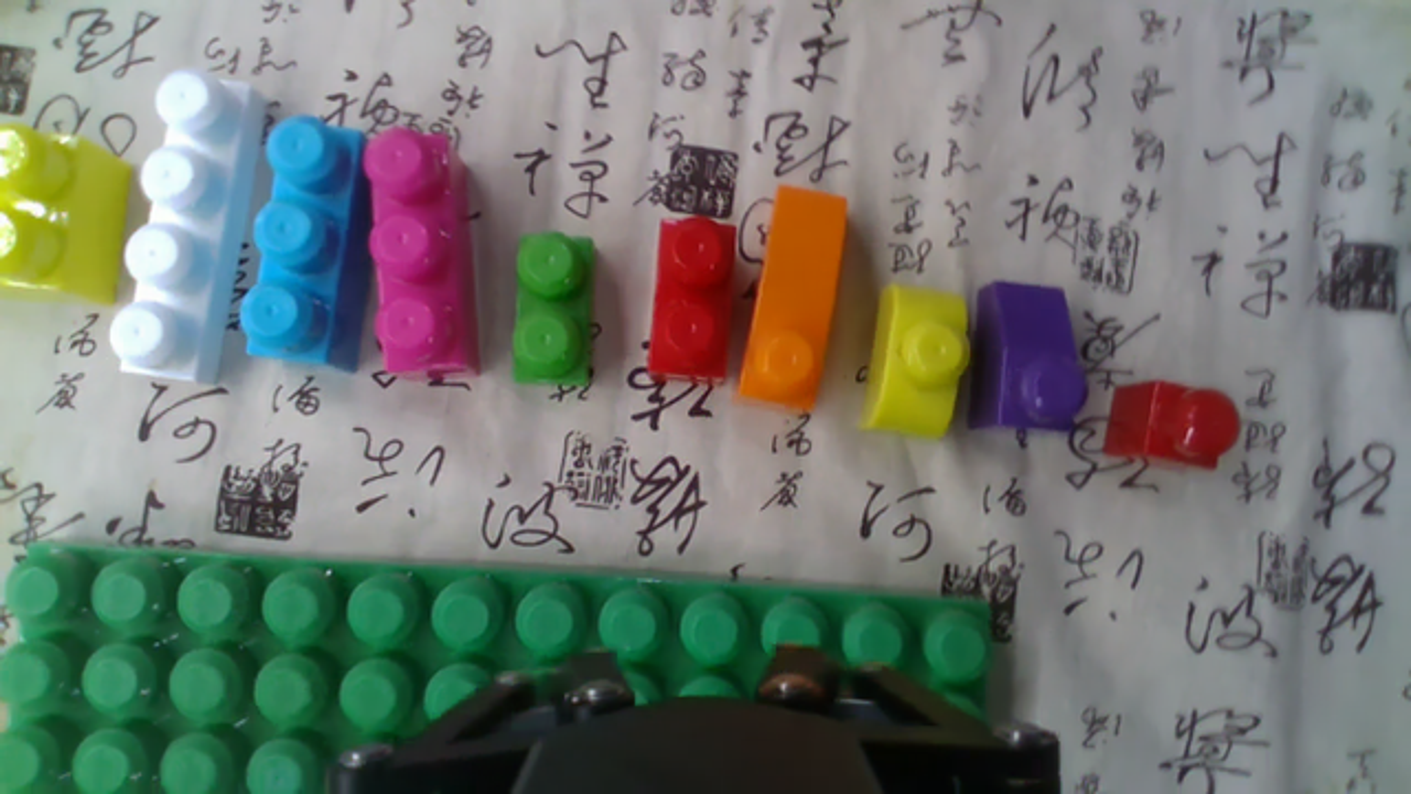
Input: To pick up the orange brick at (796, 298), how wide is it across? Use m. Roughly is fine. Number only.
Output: 0.03
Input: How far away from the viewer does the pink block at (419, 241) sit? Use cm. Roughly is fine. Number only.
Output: 37
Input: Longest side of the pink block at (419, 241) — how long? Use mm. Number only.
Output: 92
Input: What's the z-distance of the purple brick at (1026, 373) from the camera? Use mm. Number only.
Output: 390
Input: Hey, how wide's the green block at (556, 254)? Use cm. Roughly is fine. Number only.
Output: 3
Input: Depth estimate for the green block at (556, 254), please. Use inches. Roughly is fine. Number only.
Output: 16
